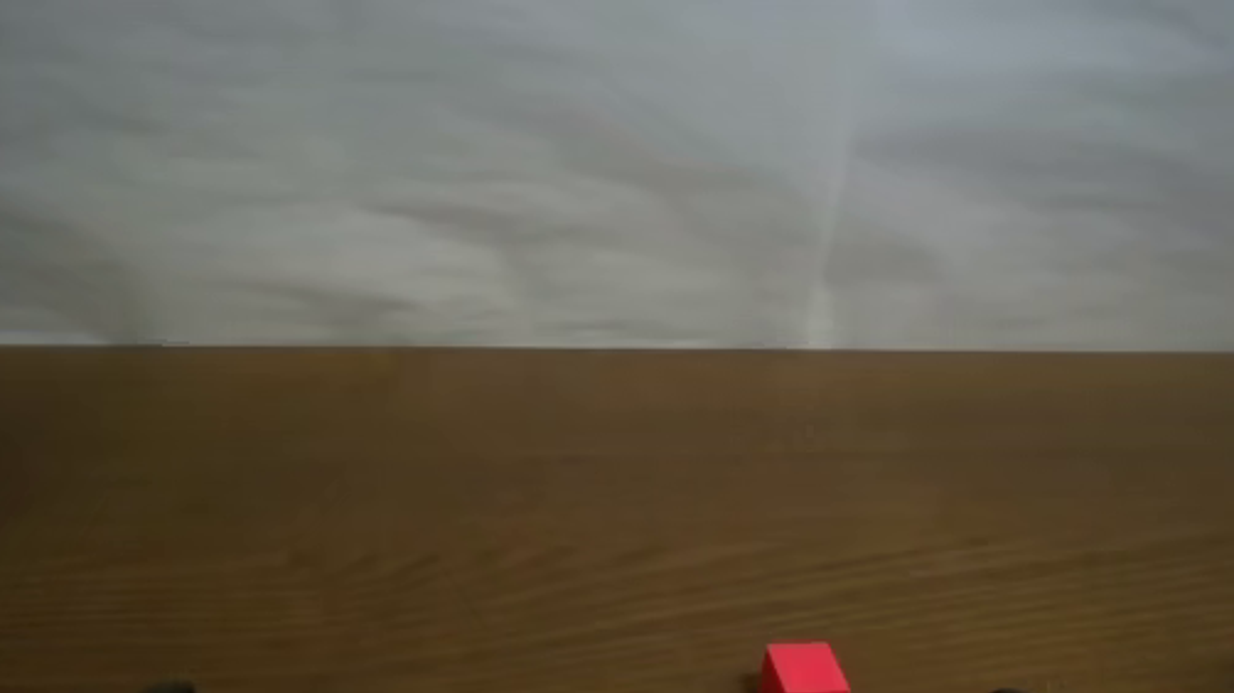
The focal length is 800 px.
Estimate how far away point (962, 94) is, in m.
0.579
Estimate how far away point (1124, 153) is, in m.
0.615
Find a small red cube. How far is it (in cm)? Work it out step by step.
Pixel: (805, 691)
Edge pixels: (760, 690), (849, 690)
Apparent size = 849 - 760 = 89 px
Physical size ≈ 3.4 cm
Distance from the camera = focal length · physical size / apparent size = 800 · 3.4 / 89 = 30.6 cm
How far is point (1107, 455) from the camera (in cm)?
52.9
